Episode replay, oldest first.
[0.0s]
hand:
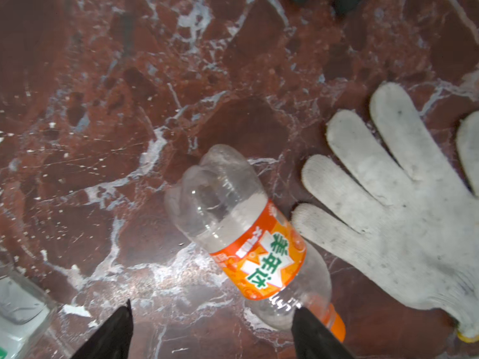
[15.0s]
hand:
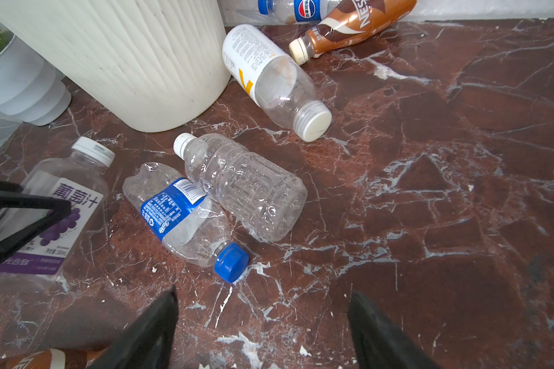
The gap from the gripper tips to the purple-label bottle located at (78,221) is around 233 millimetres.
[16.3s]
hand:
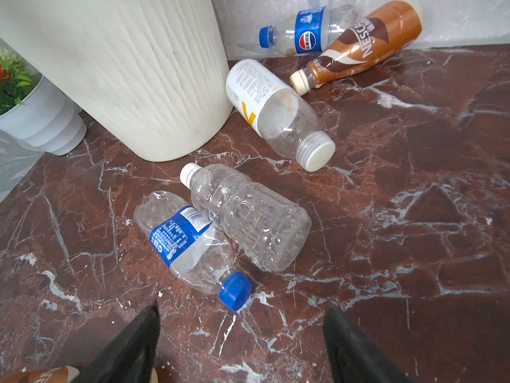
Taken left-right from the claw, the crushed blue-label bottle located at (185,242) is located 54 millimetres to the left.
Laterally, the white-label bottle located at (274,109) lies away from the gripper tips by 46 millimetres to the right.
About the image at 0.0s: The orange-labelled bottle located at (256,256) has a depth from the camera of 130 millimetres.
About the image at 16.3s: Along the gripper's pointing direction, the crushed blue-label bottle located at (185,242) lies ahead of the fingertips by 122 millimetres.
